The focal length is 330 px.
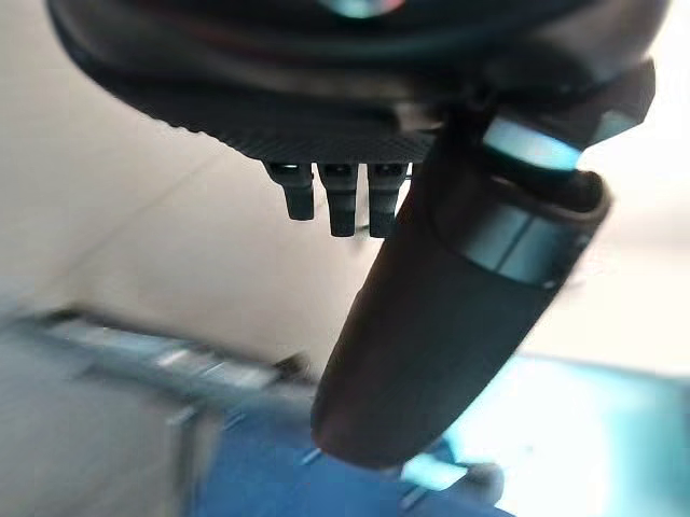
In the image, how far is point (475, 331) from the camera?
6.4 centimetres

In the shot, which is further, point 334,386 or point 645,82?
point 334,386

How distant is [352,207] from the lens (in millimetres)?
166

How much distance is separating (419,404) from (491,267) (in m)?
0.036

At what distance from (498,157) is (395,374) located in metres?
0.047

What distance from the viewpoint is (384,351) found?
0.070 metres

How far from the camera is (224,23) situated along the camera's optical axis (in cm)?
5.2

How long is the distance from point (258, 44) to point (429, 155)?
0.116 ft

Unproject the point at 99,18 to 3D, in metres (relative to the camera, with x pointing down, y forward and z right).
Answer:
(-0.041, 0.053, -0.043)

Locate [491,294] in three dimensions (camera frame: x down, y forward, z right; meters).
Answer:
(0.004, 0.060, 0.024)

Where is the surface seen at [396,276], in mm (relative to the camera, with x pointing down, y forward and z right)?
(1, 67, 7)

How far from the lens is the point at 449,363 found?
6.8 cm

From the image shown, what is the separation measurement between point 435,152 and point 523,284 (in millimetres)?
30

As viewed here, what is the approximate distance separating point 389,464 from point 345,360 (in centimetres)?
3.1

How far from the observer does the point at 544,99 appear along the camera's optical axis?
2.13 inches

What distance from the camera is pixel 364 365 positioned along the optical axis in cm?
7.3

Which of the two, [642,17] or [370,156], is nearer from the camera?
[642,17]

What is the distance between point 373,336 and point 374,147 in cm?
4.3

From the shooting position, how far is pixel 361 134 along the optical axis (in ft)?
0.215

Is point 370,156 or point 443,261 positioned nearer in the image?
point 443,261

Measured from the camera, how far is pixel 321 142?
7.4 centimetres
